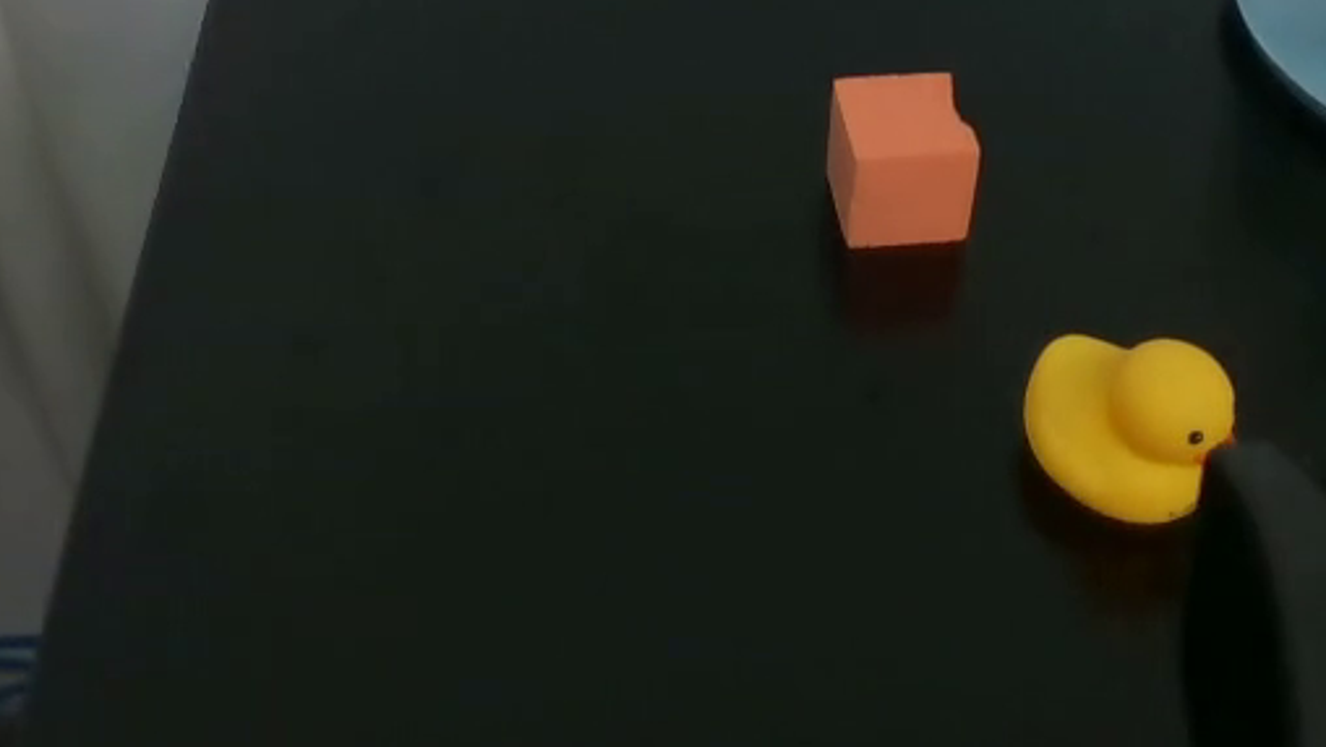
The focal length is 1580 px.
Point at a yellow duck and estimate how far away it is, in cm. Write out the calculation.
Location: (1128, 424)
Endpoints: (1025, 425), (1231, 435)
Apparent size = sqrt((1231 - 1025)^2 + (435 - 425)^2) = 206 px
Physical size: about 5.2 cm
Depth = focal length * physical size / apparent size = 1580 * 5.2 / 206 = 39.9 cm
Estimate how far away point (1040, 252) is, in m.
0.499
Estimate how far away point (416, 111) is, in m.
0.546
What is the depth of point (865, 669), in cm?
38.4
